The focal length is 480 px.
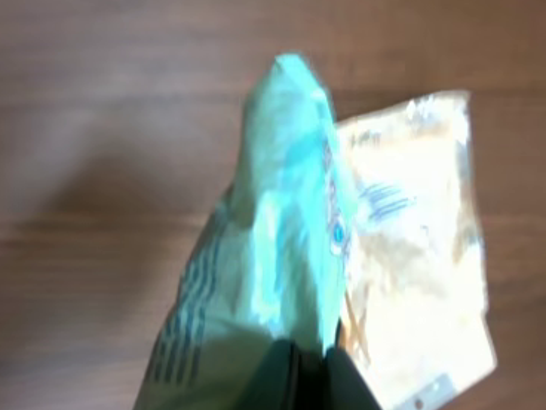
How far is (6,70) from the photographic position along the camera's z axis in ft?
0.803

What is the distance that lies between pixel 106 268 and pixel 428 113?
22.4 centimetres

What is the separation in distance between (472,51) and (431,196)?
135mm

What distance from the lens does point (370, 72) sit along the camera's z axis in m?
0.333

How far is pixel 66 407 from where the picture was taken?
271 millimetres

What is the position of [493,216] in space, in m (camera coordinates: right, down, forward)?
(0.189, 0.010, 0.398)

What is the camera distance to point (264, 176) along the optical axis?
0.113 meters

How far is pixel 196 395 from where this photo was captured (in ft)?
0.339

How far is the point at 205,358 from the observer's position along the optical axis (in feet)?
0.342

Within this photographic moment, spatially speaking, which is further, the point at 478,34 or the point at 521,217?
the point at 521,217

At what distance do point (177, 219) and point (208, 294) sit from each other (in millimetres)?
183

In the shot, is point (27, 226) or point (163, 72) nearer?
point (27, 226)

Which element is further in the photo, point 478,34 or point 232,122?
point 478,34

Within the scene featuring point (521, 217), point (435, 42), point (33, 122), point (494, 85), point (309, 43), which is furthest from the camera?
point (521, 217)

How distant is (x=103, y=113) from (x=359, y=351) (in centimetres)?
21.1

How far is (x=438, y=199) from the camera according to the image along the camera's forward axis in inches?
13.01

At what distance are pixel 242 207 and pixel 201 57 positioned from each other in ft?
0.640

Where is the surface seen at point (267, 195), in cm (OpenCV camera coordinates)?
(-0.1, -0.2, 11.1)

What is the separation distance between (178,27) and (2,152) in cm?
11.3

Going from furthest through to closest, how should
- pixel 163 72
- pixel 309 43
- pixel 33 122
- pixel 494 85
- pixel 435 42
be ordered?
pixel 494 85, pixel 435 42, pixel 309 43, pixel 163 72, pixel 33 122

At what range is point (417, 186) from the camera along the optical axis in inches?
12.69

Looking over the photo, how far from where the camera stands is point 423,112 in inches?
12.57

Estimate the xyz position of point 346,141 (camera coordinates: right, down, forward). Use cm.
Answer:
(4.6, -3.9, 29.4)
